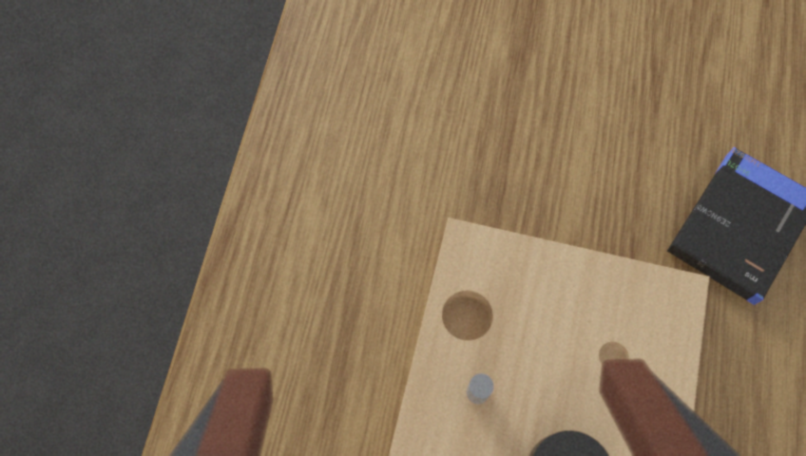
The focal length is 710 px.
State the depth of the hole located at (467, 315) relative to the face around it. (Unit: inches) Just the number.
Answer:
0.5
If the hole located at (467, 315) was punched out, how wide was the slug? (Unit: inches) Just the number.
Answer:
0.8
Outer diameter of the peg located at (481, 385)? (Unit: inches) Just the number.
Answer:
0.4
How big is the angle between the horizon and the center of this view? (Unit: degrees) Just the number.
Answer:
70
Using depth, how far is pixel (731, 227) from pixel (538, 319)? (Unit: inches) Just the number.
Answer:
3.7
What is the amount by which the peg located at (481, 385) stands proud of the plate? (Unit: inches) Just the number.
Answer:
0.8
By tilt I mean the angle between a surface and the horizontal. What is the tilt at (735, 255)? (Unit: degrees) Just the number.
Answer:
0
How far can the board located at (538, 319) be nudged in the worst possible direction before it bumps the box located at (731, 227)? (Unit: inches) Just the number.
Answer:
0.2
